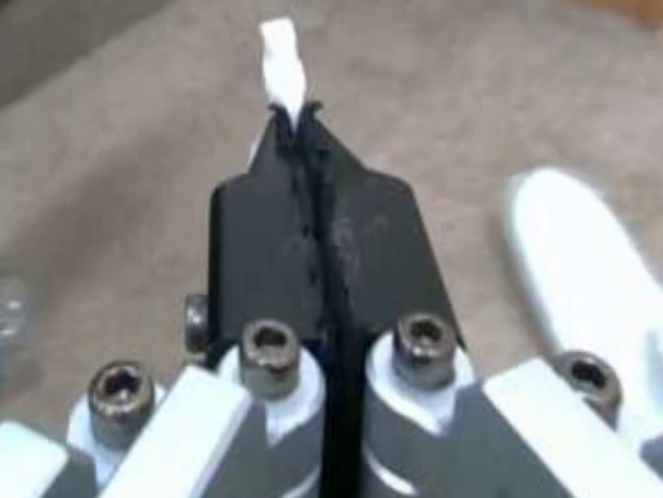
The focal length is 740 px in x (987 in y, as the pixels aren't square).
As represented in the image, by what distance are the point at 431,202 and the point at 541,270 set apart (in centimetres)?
10.5

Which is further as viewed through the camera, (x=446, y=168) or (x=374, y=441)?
(x=446, y=168)

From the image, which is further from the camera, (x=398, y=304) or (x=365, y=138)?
(x=365, y=138)

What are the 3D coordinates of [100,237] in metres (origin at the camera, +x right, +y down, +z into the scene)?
(-0.177, -0.006, 0.542)

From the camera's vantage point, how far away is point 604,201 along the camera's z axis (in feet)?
1.96

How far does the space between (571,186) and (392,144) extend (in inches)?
5.94

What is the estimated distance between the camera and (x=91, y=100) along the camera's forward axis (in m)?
0.66

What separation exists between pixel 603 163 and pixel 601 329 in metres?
0.19

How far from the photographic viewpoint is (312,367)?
9.6 centimetres

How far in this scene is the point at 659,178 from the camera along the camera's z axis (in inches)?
24.28

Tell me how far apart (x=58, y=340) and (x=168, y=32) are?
1.149ft

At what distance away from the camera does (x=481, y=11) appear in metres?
0.79

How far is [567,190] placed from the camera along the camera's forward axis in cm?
54.2

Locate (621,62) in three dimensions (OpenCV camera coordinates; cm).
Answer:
(27.1, -13.5, 72.9)

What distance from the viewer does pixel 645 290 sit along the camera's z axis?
19.09 inches

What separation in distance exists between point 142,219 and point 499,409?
0.51m

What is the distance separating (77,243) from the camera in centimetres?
53.8

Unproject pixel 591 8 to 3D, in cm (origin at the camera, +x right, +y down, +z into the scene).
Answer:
(26.9, -19.2, 79.9)

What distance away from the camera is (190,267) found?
52.8cm

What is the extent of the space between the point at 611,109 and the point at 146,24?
18.06 inches

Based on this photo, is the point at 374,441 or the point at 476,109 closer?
the point at 374,441
